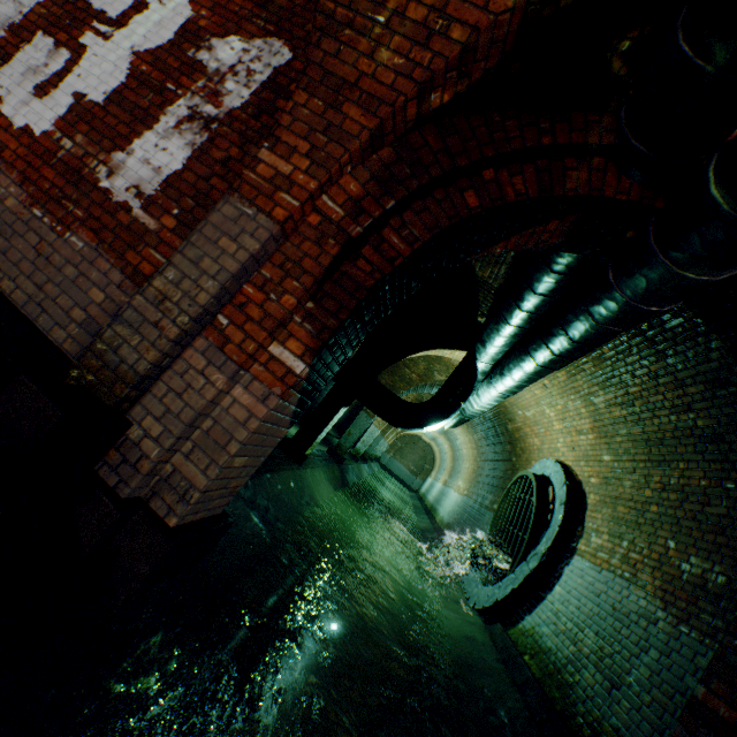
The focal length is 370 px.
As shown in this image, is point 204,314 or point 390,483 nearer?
point 204,314

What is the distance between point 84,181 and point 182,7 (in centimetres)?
187

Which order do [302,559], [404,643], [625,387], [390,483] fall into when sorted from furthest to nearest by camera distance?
1. [390,483]
2. [625,387]
3. [404,643]
4. [302,559]

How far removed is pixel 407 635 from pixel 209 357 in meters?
4.86

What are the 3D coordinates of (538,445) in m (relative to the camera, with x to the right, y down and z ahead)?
(4.11, 1.85, 8.92)

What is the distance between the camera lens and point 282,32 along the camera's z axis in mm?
3098

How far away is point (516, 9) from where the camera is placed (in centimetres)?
209

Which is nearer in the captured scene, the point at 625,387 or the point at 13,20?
the point at 13,20

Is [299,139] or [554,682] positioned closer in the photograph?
[299,139]

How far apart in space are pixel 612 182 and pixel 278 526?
15.7 ft

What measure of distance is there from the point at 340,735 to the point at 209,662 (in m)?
1.22

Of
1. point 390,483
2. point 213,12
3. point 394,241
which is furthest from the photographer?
point 390,483

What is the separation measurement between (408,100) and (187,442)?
262 cm

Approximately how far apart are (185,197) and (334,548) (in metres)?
5.42

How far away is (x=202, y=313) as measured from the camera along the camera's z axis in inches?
92.6

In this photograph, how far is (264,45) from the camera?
3.08 metres

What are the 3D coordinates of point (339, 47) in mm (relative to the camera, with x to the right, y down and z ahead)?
(-196, -2137, 2455)

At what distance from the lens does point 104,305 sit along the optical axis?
102 inches

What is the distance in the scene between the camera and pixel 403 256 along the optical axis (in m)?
2.54

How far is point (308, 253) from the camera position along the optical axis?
8.05ft

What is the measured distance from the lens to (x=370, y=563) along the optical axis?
22.0 ft

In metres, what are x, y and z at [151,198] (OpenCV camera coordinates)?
(-1.64, -1.29, 2.79)

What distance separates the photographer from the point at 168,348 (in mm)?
2303
